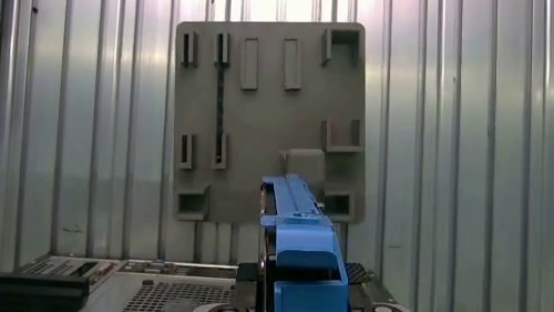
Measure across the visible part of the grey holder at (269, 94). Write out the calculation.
Actual span ≈ 20.1 cm
Opposite edges: (175, 122), (363, 122)
Span in the image = 363 - 175 = 188 px
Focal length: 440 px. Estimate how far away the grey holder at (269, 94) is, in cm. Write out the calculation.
Distance from the camera = focal length · actual span / span in the image = 440 · 20.1 / 188 = 47.0 cm
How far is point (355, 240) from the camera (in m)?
0.480
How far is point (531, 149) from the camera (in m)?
0.484
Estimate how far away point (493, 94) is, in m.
0.490
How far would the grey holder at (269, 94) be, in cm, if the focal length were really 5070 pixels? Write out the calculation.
Distance from the camera = focal length · actual span / span in the image = 5070 · 20.1 / 188 = 542.1 cm
